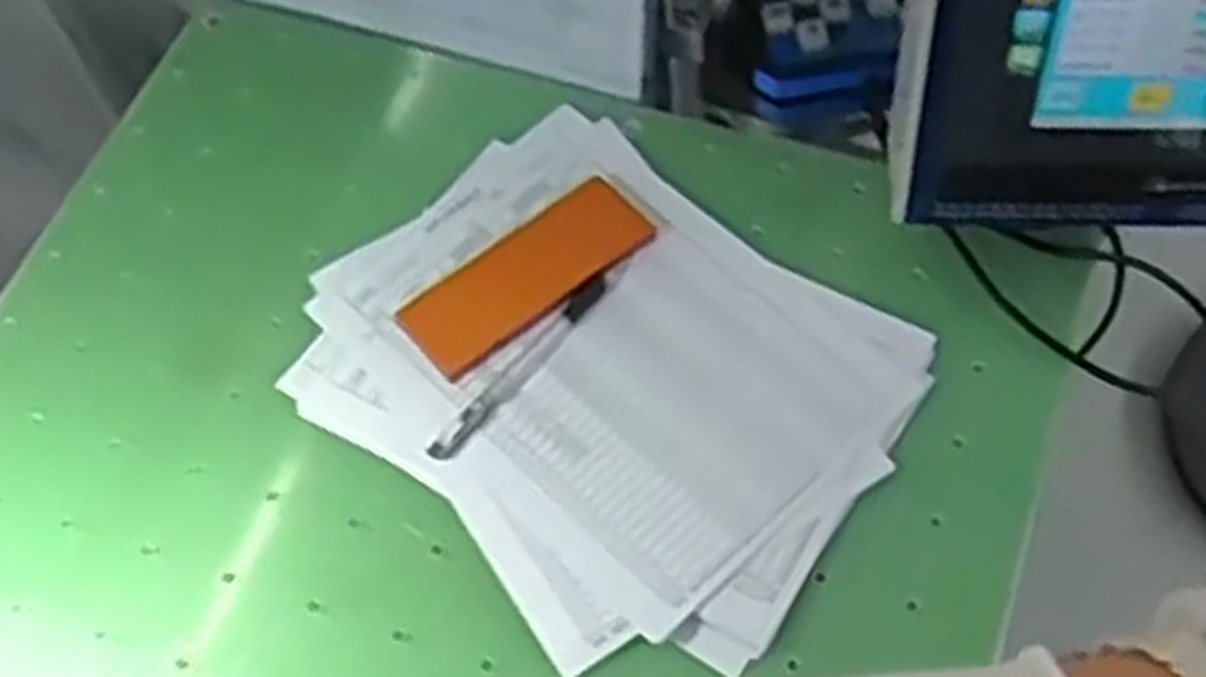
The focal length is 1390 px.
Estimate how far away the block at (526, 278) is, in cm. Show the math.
Opposite edges: (420, 351), (631, 199)
Physical size across the view ≈ 15.1 cm
Apparent size = √((631 − 420)² + (351 − 199)²) = 260 px
Depth = focal length × physical size / apparent size = 1390 × 15.1 / 260 = 80.7 cm
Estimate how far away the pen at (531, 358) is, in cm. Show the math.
Opposite edges: (609, 273), (431, 459)
Physical size across the view ≈ 14.5 cm
Apparent size = √((609 − 431)² + (459 − 273)²) = 257 px
Depth = focal length × physical size / apparent size = 1390 × 14.5 / 257 = 78.4 cm
